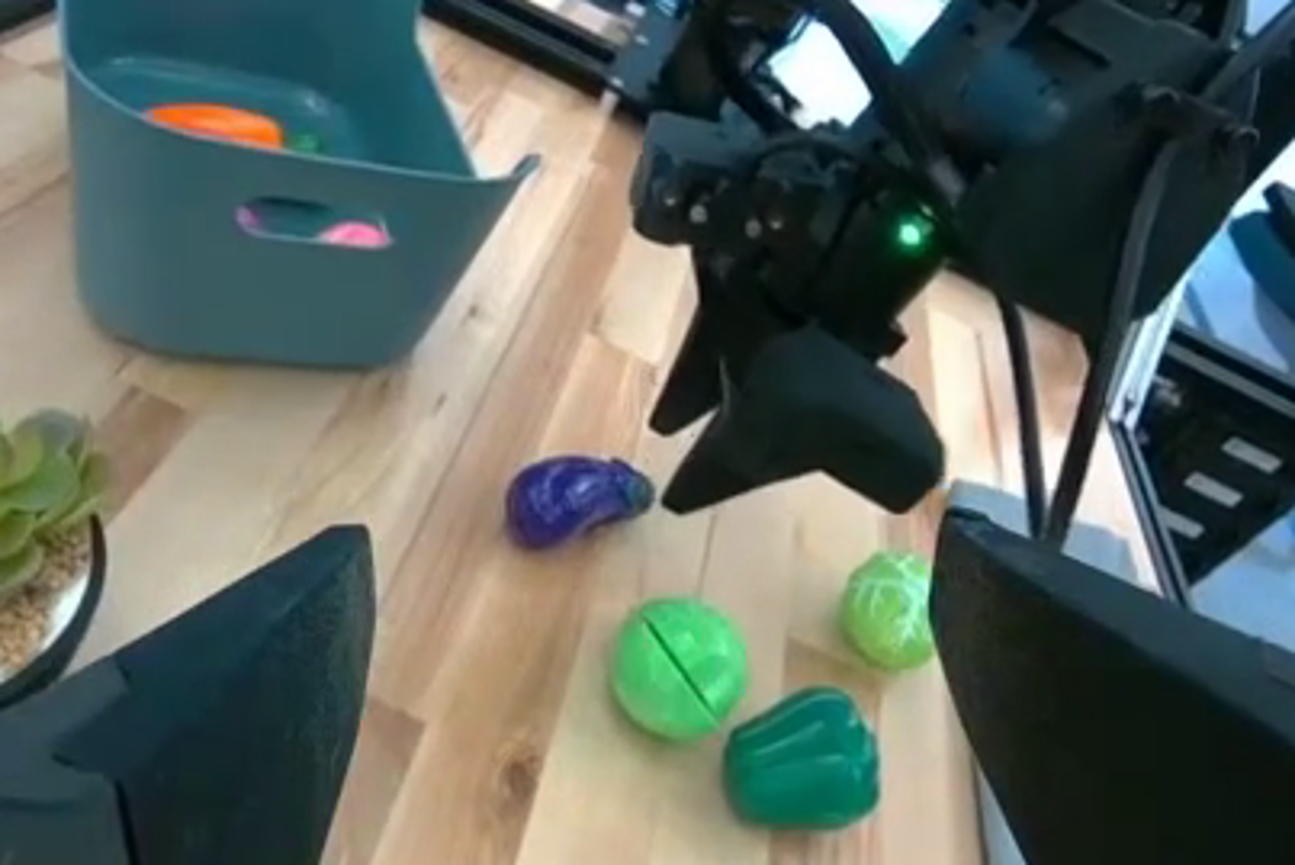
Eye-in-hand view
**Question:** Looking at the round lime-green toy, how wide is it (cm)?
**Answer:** 4.9 cm

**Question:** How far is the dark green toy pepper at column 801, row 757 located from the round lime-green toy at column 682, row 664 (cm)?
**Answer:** 5.3 cm

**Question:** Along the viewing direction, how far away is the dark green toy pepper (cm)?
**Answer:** 36.7 cm

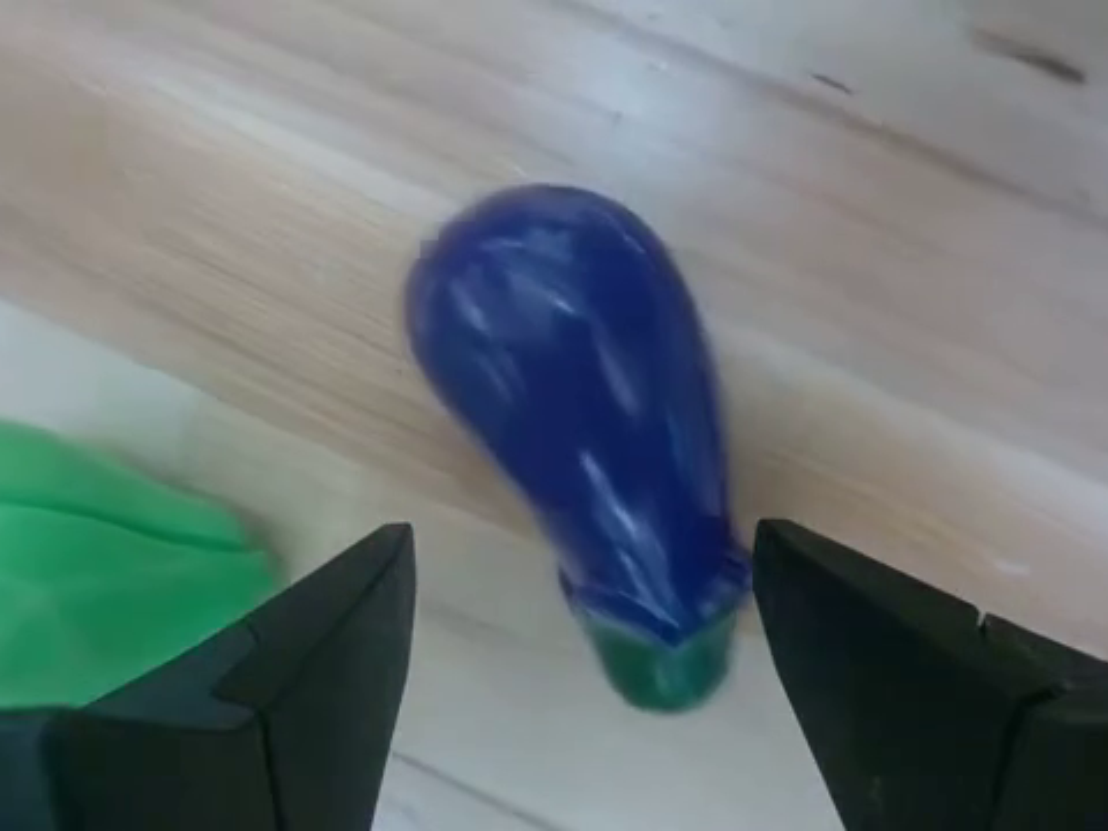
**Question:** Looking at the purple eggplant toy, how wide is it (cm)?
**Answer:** 2.8 cm

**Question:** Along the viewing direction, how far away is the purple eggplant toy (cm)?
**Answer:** 8.8 cm

